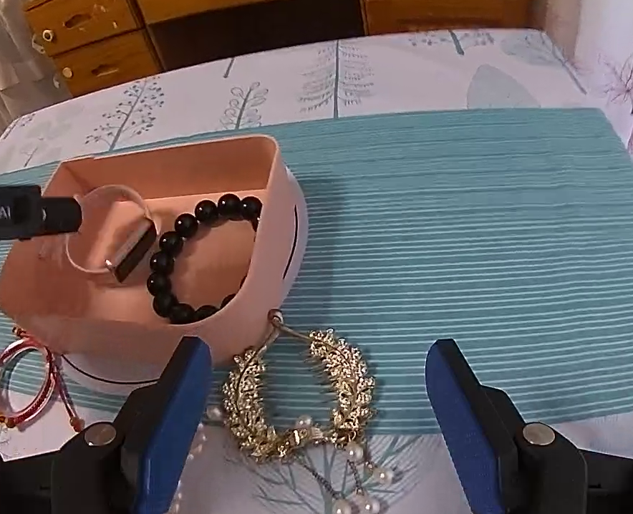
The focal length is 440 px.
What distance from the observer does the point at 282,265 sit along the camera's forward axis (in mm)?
234

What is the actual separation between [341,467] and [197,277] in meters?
0.136

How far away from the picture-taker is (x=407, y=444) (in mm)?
179

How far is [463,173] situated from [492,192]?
24 mm

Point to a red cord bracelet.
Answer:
(20, 387)

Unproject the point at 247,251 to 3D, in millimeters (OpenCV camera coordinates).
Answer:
(-41, -3, 256)

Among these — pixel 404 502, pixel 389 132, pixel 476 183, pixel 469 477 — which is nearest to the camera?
pixel 469 477

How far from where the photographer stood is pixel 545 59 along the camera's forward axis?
1.084ft

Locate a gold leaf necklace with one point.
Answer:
(299, 394)

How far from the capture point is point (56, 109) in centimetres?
45.5

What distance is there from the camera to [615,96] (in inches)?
19.04

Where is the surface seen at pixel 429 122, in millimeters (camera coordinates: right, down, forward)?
(82, -98, 302)

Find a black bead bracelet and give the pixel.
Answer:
(185,265)

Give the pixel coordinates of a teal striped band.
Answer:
(478, 215)

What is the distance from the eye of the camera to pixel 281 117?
1.102 feet

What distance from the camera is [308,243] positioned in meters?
0.256

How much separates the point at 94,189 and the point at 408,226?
0.750 feet

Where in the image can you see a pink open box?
(256, 179)

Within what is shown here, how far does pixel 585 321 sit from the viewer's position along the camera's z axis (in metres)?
0.192

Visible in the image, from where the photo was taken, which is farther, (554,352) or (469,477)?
(554,352)

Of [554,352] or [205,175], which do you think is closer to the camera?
[554,352]

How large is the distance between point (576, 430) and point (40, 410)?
290mm
